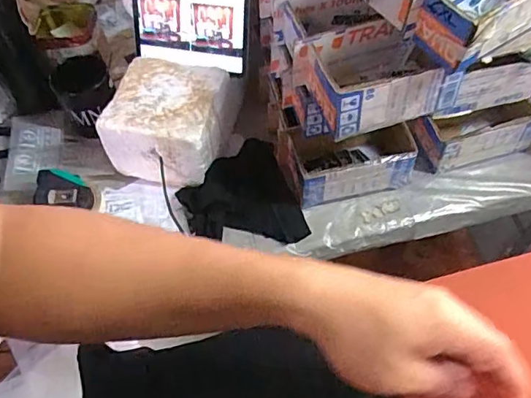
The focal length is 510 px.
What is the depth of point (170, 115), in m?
0.651
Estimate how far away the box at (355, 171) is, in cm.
68.9
